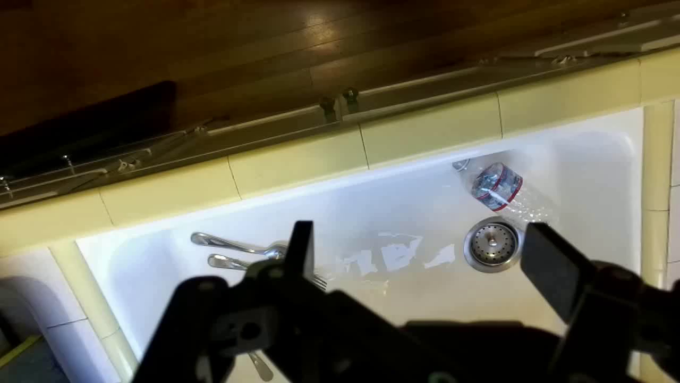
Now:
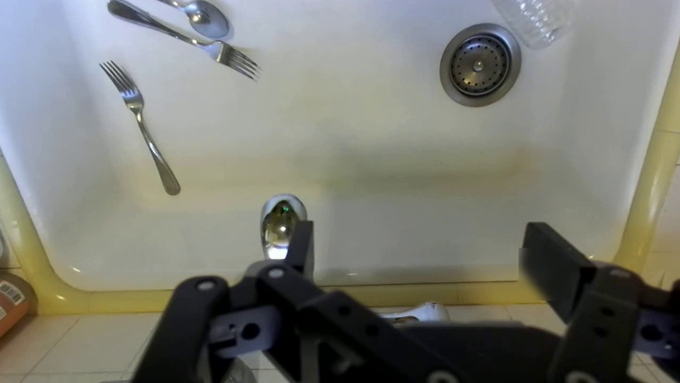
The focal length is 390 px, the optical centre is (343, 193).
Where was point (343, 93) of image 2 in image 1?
[392, 282]
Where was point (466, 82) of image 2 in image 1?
[485, 252]
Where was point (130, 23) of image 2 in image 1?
[224, 268]
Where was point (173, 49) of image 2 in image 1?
hidden
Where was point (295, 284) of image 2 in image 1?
on the gripper
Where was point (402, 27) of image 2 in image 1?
[429, 230]
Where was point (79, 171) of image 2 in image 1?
out of view
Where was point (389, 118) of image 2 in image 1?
[431, 291]
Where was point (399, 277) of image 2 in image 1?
out of view
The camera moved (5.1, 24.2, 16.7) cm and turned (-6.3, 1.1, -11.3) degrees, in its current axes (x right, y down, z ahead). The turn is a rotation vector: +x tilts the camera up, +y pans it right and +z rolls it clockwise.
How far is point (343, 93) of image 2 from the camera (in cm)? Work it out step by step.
In image 1: (392, 282)
Lens distortion: small
With the camera's turn undone = (392, 282) rotated by (6.3, -1.1, 11.3) degrees = (370, 245)
Disparity in y = 245 - 93 = 152 px
Pixels from centre = 245 - 193 = 52 px
Depth = (focal length * move down - pixels from centre * move ahead) / disparity = (390 * 24.2 - 52 * 16.7) / 152 = (9438 - 868.4) / 152 = 8569.6 / 152 = 56.4 cm
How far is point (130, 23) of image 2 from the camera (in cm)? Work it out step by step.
In image 1: (224, 268)
Lens distortion: small
With the camera's turn undone = (224, 268) rotated by (6.3, -1.1, 11.3) degrees = (209, 200)
Disparity in y = 200 - 23 = 177 px
Pixels from centre = 200 - 193 = 7 px
Depth = (focal length * move down - pixels from centre * move ahead) / disparity = (390 * 24.2 - 7 * 16.7) / 177 = (9438 - 116.9) / 177 = 9321.1 / 177 = 52.7 cm
